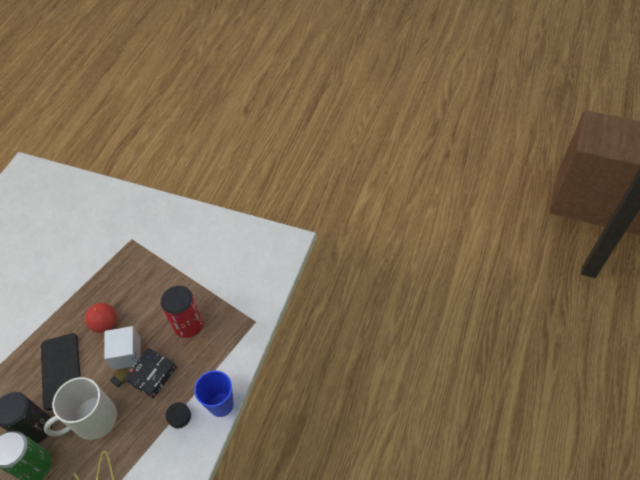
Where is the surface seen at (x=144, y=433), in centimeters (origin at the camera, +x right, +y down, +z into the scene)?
(-34.9, 38.5, 124.6)

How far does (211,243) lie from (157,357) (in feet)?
1.031

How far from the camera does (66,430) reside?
4.022ft

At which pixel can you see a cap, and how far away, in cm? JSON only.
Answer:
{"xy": [178, 415], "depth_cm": 124.4}

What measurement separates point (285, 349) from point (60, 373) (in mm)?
858

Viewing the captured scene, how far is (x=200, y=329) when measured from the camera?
4.461ft

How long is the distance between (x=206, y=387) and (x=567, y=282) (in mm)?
1418

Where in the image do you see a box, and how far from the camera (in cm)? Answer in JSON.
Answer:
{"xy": [150, 373], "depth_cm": 128.6}

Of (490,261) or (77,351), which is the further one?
(490,261)

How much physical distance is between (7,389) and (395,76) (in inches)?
80.19

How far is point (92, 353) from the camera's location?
4.419 ft

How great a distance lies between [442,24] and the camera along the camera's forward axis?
2.948m

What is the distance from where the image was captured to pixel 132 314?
1396 millimetres

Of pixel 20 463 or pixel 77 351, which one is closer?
pixel 20 463

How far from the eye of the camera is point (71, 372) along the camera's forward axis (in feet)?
4.315

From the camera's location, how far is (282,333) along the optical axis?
2084mm

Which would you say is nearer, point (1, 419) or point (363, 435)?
point (1, 419)

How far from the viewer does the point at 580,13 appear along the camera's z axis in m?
2.955

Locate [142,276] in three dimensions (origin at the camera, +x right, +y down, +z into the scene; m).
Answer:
(-0.411, 0.085, 1.451)
